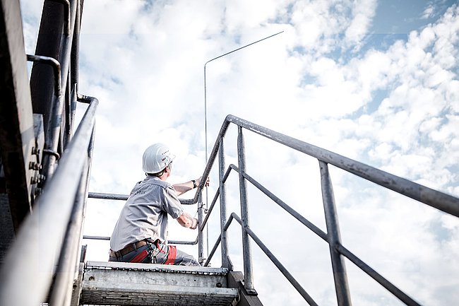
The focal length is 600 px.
The width of the railing post seen at 244,216 is 4cm.
The real width of the worker is roughly 55cm.
The physical width of the white hard hat comes out to 20cm.
In the real world, the longest dimension of the railing post seen at 244,216 is about 103cm.
